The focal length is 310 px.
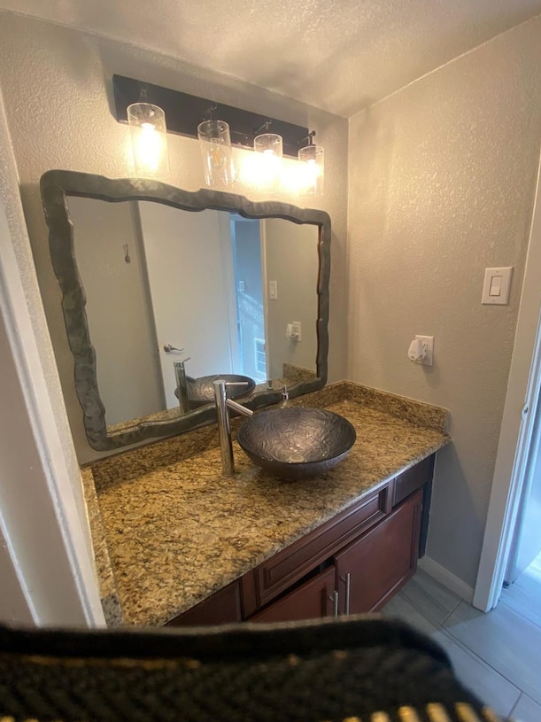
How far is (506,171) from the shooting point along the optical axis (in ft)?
3.26

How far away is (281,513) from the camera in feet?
2.87

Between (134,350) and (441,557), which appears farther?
(441,557)

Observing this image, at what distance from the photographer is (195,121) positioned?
3.33 ft

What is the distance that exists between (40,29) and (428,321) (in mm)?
1459

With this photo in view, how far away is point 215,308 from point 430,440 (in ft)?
3.22

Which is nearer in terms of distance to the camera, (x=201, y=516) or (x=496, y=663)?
(x=201, y=516)

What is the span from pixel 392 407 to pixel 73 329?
128cm

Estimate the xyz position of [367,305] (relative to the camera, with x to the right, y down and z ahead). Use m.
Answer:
(0.45, -0.26, 1.46)

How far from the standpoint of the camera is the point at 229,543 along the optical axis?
78 cm

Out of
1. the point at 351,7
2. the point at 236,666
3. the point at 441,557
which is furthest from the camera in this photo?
the point at 441,557

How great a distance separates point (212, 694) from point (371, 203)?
5.04 feet

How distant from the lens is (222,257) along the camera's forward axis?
3.90 feet

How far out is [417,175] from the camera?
3.92 feet

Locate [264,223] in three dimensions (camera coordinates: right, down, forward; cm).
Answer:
(-2, -54, 124)

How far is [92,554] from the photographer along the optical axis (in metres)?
0.64

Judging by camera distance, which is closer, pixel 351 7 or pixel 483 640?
pixel 351 7

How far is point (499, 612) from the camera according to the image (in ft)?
4.31

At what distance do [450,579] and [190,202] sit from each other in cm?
186

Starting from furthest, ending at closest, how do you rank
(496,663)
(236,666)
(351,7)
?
(496,663)
(351,7)
(236,666)

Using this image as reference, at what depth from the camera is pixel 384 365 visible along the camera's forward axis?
1453mm

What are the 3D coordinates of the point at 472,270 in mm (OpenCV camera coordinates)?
(707, -317, 1110)

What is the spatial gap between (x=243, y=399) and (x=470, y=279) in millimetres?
948
